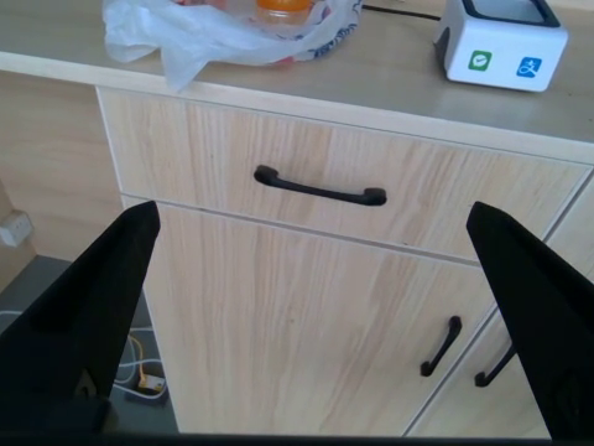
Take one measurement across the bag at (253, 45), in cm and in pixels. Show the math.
Physical size ≈ 22.7 cm
Edge pixels: (107, 45), (335, 45)
Apparent size = 335 − 107 = 228 px
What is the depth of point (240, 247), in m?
0.504
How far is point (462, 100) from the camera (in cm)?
38.1
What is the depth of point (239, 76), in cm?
38.0
